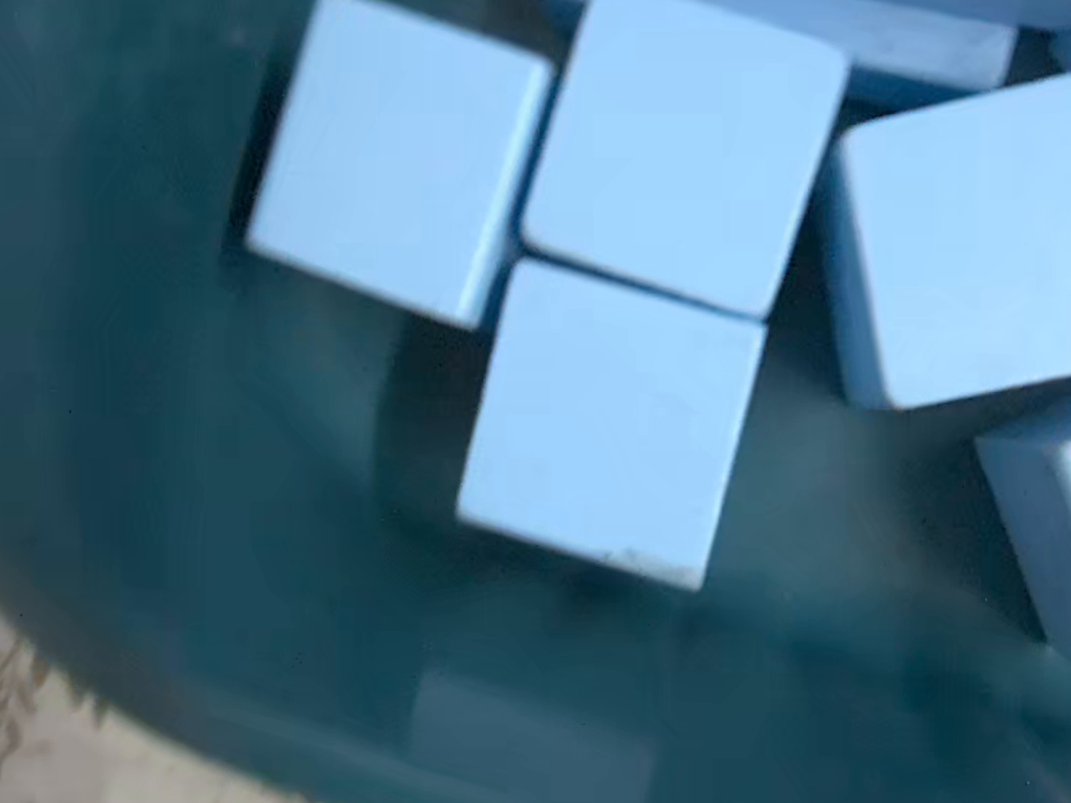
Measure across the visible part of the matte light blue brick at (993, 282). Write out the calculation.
True size ≈ 3.0 cm
Endpoints: (957, 102), (1014, 386)
Size in the image = √((1014 − 957)² + (386 − 102)²) = 290 px
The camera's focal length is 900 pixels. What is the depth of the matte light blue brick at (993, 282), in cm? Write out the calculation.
Distance = focal length × true size / size in the image = 900 × 3.0 / 290 = 9.3 cm
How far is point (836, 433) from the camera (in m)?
0.12
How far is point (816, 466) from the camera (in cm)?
12.5
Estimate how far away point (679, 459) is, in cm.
10.4
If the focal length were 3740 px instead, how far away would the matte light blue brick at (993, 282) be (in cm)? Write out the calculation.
Distance = focal length × true size / size in the image = 3740 × 3.0 / 290 = 38.7 cm
